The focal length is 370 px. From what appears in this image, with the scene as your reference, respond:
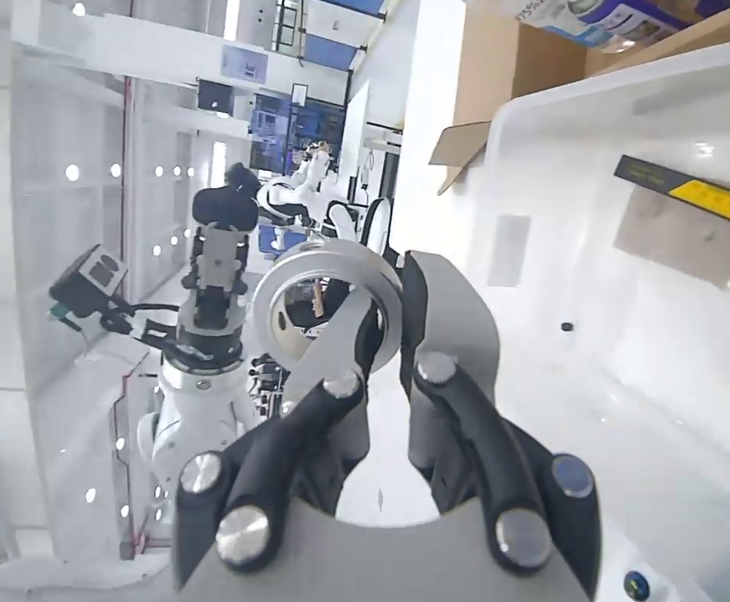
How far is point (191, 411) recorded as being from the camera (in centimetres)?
39.3

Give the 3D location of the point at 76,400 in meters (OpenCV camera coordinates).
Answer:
(-3.313, 1.148, 4.316)

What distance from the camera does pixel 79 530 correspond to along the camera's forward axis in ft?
14.931

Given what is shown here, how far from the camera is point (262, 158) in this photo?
20.141 feet

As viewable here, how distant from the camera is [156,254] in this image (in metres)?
5.775

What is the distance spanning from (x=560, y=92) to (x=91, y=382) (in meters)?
5.611

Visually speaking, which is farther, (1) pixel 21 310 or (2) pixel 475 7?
(1) pixel 21 310

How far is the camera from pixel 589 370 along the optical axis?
284mm

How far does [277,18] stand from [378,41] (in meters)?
1.679

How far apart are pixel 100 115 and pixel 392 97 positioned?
10.966ft

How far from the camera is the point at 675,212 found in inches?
8.51

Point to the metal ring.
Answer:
[320,254]

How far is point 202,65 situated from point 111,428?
4.772 meters

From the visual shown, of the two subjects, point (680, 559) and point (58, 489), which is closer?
point (680, 559)

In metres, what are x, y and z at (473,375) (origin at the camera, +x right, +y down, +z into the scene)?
(0.027, 0.018, 0.089)

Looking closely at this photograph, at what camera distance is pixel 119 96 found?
14.207ft

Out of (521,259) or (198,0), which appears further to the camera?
(198,0)

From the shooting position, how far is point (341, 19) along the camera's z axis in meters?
5.260
